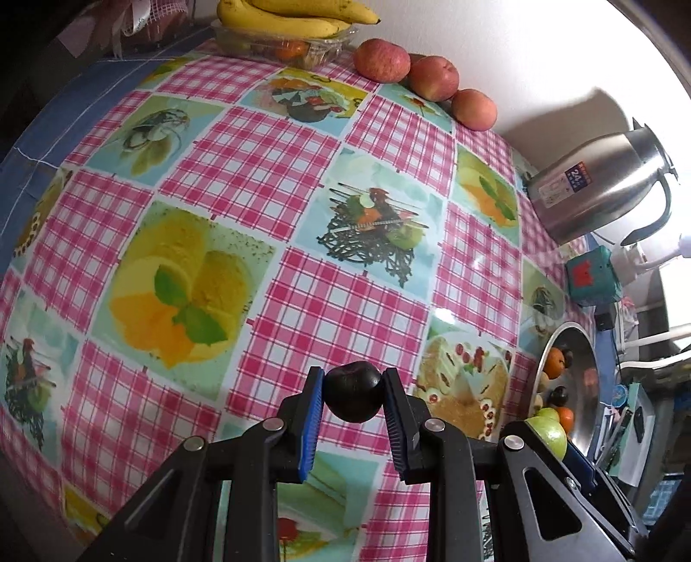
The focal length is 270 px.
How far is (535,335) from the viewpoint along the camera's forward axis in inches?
10.11

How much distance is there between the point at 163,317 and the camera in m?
0.14

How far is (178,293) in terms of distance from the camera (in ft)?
0.50

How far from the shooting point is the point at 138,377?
0.425ft

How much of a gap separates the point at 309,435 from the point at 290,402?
2.0 centimetres

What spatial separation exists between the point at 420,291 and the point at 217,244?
0.16 meters

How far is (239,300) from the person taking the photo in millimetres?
166

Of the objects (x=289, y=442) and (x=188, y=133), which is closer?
(x=289, y=442)

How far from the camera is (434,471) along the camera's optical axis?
0.06 metres

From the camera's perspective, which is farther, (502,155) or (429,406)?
(502,155)

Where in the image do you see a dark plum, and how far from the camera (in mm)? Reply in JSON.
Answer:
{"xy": [352, 397], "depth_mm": 105}

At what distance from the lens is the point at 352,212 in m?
0.21

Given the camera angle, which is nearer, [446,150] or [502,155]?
[446,150]

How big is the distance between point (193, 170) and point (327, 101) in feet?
0.54

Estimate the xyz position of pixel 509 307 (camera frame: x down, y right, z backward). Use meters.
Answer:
(0.003, 0.171, -0.248)

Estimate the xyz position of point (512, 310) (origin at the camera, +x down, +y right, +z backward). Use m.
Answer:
(0.006, 0.176, -0.249)

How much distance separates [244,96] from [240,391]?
0.28 m

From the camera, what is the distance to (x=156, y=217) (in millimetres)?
154
